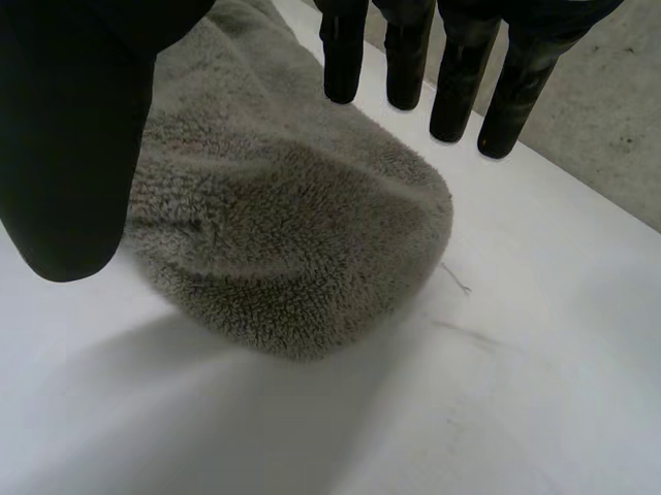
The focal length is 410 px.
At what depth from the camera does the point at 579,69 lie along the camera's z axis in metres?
0.573

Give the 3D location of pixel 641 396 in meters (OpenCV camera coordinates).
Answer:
(0.188, 0.091, 0.240)

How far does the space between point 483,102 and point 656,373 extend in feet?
1.688

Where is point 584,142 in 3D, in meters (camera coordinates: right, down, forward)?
(0.377, -0.149, 0.592)

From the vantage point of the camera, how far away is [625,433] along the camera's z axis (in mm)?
211

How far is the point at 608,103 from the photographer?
1.842ft

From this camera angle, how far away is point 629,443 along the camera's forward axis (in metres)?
0.207

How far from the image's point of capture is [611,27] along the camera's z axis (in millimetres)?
539

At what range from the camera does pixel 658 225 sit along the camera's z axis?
0.559m

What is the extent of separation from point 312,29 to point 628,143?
1.653 ft

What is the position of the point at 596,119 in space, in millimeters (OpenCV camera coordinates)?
(384, -179, 575)

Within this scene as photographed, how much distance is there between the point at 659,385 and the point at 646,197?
1.359 ft

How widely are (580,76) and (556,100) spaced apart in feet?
0.137

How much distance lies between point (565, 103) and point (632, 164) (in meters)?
0.126

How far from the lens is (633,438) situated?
21.1 cm

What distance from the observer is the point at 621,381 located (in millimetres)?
244

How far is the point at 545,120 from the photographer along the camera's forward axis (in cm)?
61.6
